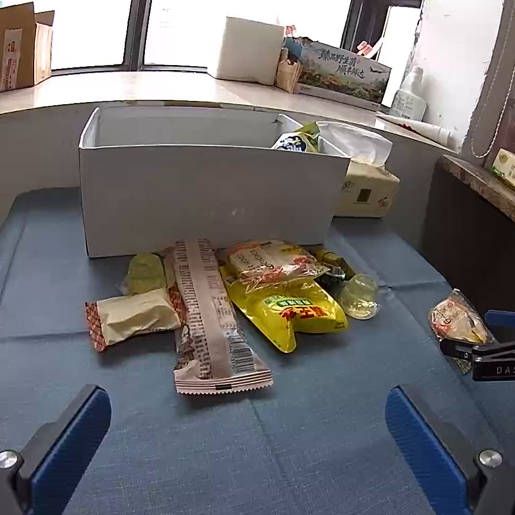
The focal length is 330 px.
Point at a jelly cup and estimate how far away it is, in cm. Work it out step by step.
Location: (358, 295)
Opposite edges: (356, 274), (359, 319)
Apparent span = sqrt((359 - 356)^2 + (319 - 274)^2) = 45 px
Actual span: about 4.6 cm
Distance from the camera = focal length * actual span / apparent span = 330 * 4.6 / 45 = 33.7 cm
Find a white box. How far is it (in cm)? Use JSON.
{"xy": [208, 197], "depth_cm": 32.6}
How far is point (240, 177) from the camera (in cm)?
32.1
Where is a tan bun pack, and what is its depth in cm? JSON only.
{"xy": [129, 317], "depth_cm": 24.9}
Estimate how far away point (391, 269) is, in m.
0.41
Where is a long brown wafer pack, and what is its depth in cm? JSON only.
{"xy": [208, 317], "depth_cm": 25.7}
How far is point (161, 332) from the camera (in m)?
0.27
